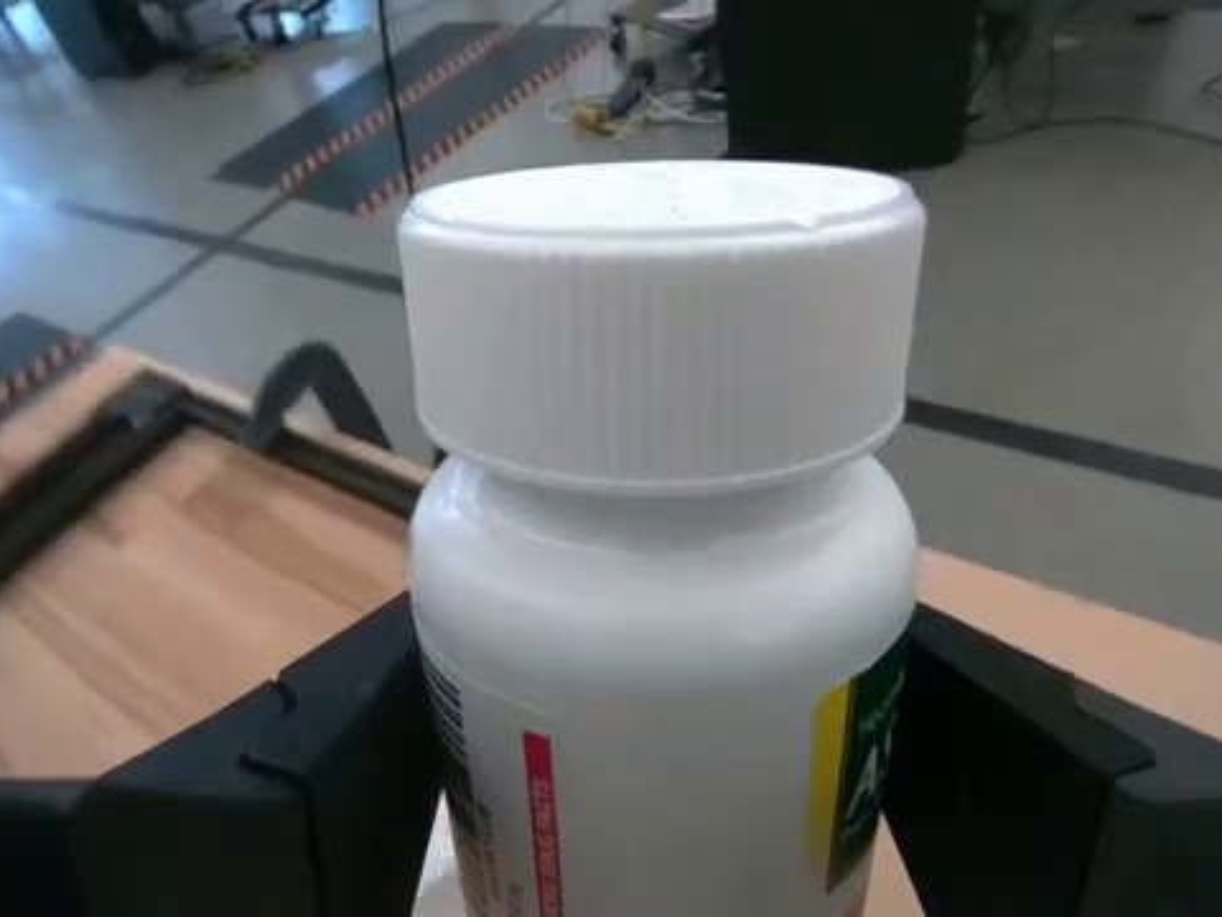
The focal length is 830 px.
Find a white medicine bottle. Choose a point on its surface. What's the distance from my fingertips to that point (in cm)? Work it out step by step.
Where the fingertips would meet: pixel (659, 607), depth ~ 10.9 cm
White medicine bottle: pixel (658, 533), depth ~ 6.9 cm
Ahead = object depth - fingertip depth = 6.9 - 10.9 = -4.0 cm
Right of the fingertips ~ -0.4 cm
Down from the fingertips ~ -1.3 cm
Total distance = sqrt(ahead**2 + right**2 + down**2) = sqrt((-4.0)**2 + (-0.4)**2 + (-1.3)**2) = 4.2 cm
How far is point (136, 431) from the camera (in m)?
0.627
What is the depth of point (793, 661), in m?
0.069
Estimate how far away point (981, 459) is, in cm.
153.9
